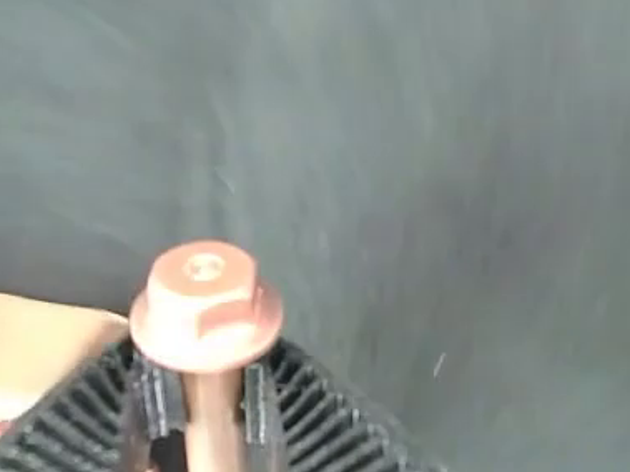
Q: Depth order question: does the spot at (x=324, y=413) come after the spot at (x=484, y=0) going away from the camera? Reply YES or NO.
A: NO.
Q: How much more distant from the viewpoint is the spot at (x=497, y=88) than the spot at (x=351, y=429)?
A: 3.1 centimetres.
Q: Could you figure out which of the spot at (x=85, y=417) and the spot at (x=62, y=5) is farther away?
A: The spot at (x=62, y=5).
